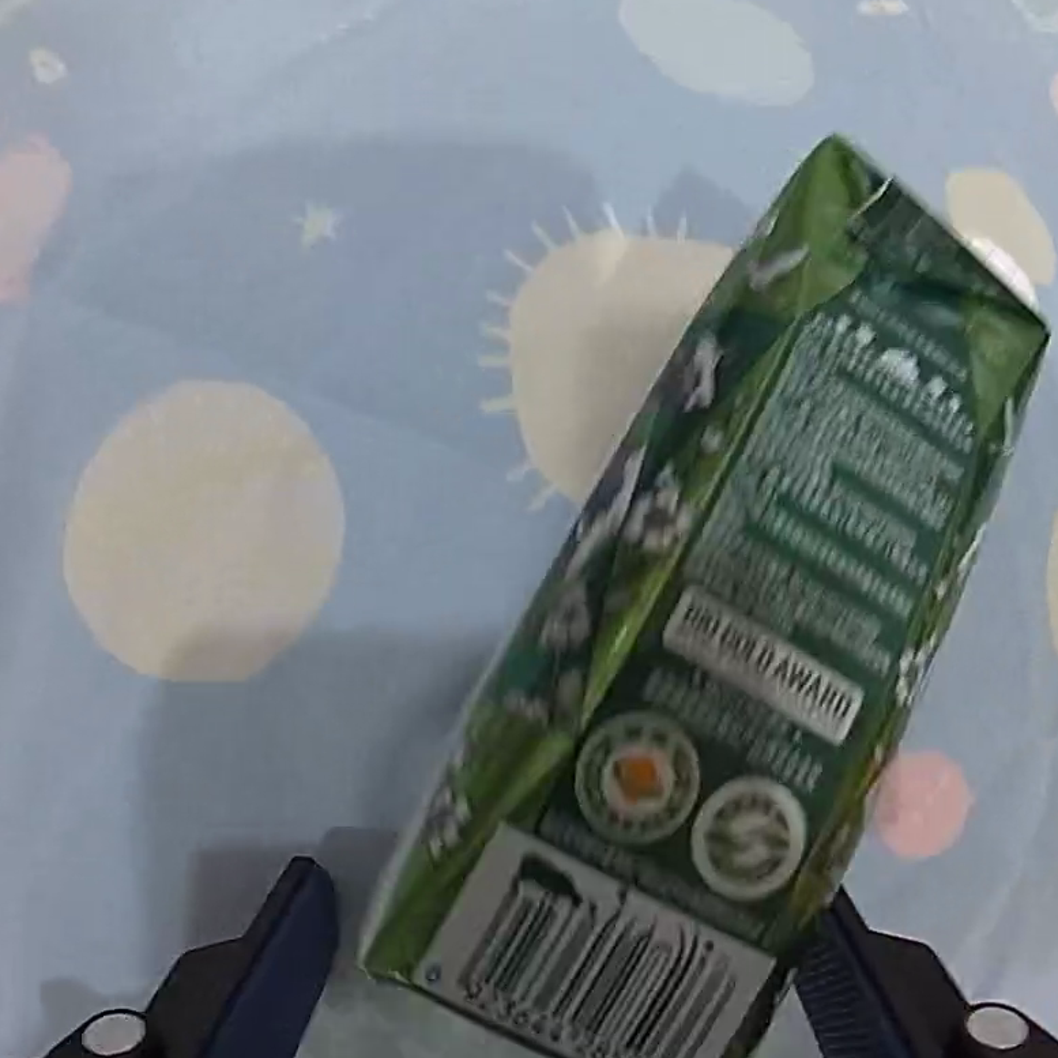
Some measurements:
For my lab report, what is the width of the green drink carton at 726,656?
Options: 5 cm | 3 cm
5 cm
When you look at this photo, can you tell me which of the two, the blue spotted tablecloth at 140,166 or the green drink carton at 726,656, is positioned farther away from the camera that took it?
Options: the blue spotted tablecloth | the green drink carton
the blue spotted tablecloth
